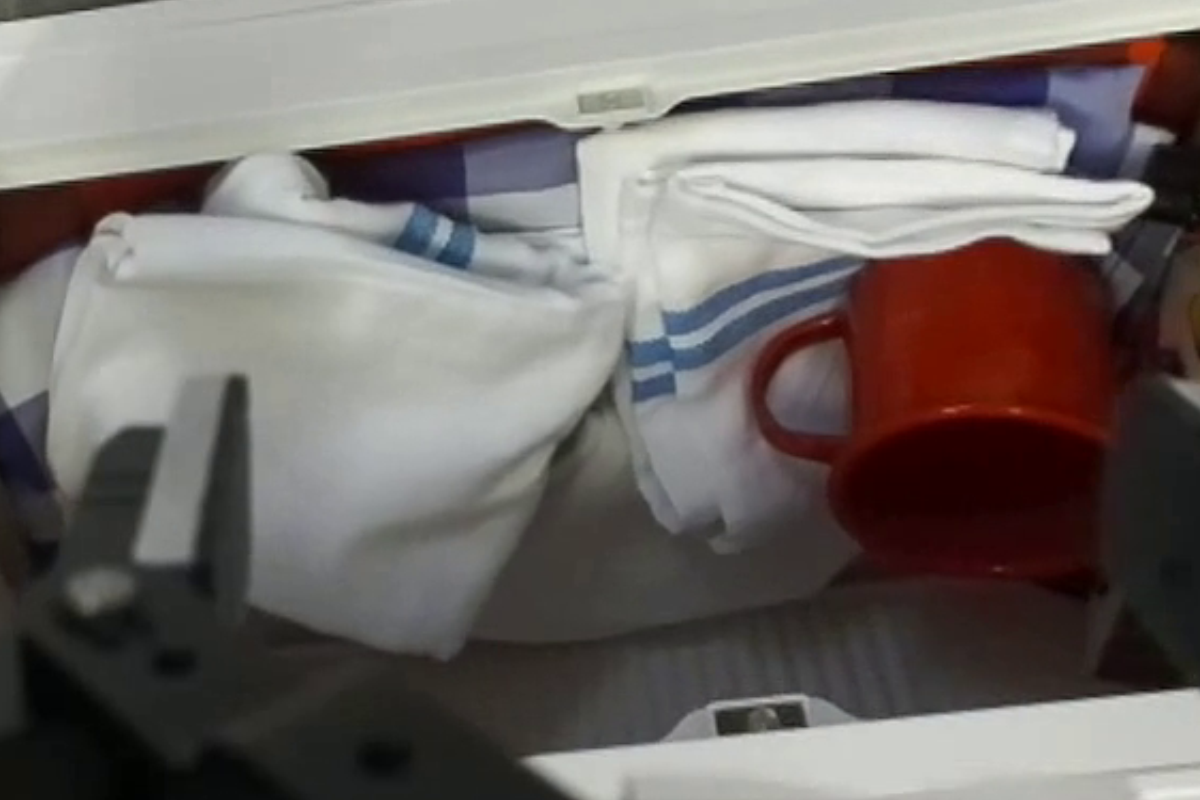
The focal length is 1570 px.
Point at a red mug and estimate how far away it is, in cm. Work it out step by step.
Pixel: (966, 459)
Edge pixels: (924, 571), (939, 254)
Span in pixels = √((939 - 924)² + (571 - 254)²) = 317 px
Actual span ≈ 9.9 cm
Distance from the camera = focal length × actual span / span in pixels = 1570 × 9.9 / 317 = 49.0 cm
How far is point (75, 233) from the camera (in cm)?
49.9
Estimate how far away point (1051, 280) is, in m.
0.466
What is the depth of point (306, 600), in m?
0.524
